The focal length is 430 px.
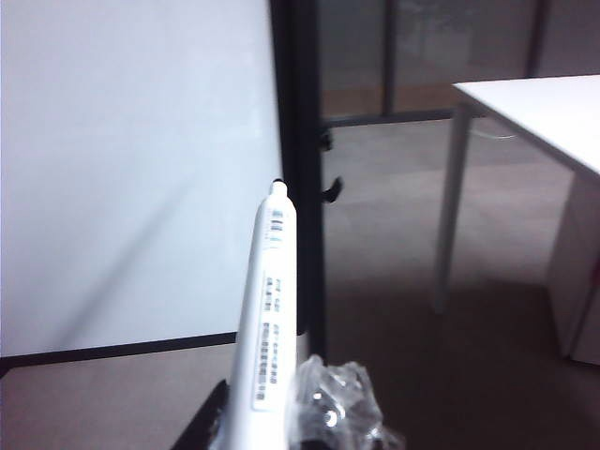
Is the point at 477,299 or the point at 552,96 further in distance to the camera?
the point at 477,299

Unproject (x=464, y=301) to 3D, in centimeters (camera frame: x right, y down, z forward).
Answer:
(60.7, 29.7, 163.2)

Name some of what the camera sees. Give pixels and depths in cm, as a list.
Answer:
- whiteboard (132, 141): 37.4 cm
- marker pen (267, 310): 10.6 cm
- dark floor (422, 328): 152.1 cm
- white table (534, 104): 98.7 cm

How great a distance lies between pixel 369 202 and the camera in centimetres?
222.8

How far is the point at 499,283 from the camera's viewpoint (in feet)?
5.63

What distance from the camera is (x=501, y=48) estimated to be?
292.6 cm

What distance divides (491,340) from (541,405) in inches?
10.21

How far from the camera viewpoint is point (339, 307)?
64.30 inches

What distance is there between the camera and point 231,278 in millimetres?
472

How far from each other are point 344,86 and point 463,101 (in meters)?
1.97

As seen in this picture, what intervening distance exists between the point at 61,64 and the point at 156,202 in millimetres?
137

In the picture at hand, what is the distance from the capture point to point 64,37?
0.32 meters

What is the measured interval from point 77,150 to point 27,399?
1.30 metres

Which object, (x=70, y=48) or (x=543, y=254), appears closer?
(x=70, y=48)

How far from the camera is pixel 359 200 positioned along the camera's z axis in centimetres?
225.1

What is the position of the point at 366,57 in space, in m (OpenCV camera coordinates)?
(0.409, -1.119, 2.883)

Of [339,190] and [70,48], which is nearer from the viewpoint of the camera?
[70,48]

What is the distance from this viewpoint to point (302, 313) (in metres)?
0.50
